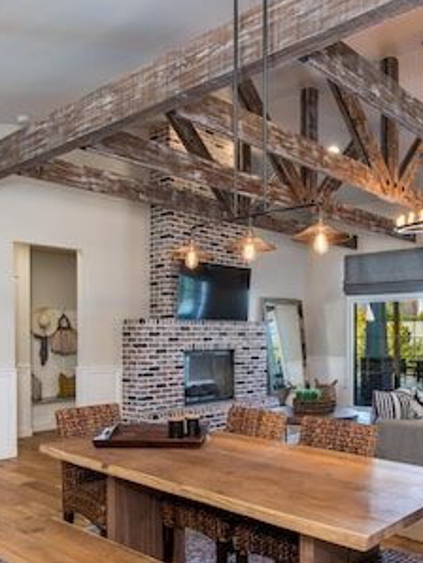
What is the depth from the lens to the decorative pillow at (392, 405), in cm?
454.3
